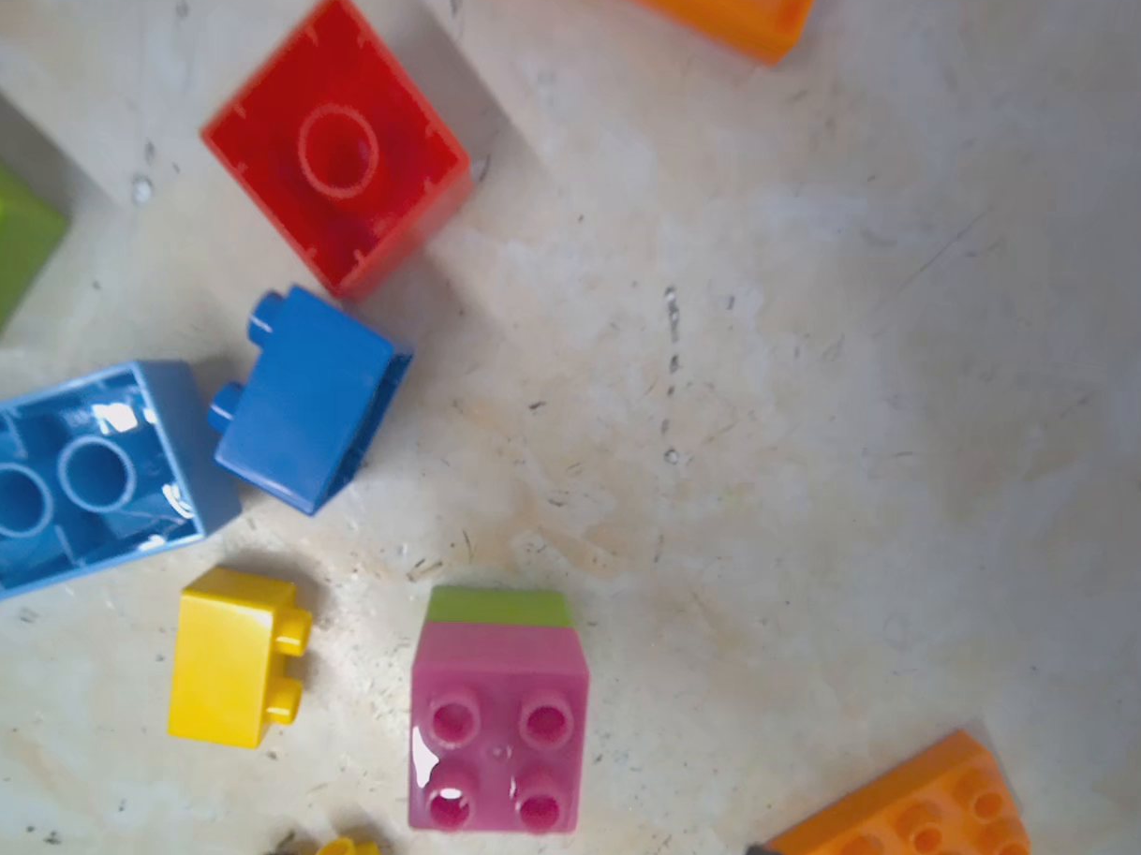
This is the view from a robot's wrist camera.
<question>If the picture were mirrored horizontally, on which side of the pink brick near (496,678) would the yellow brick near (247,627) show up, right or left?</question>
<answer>right</answer>
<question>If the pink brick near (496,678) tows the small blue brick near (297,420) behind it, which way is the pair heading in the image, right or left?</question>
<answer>right</answer>
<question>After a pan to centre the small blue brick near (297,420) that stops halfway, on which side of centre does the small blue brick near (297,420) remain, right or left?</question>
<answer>left</answer>
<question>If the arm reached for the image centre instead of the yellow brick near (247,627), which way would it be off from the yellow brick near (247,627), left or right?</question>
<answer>right</answer>
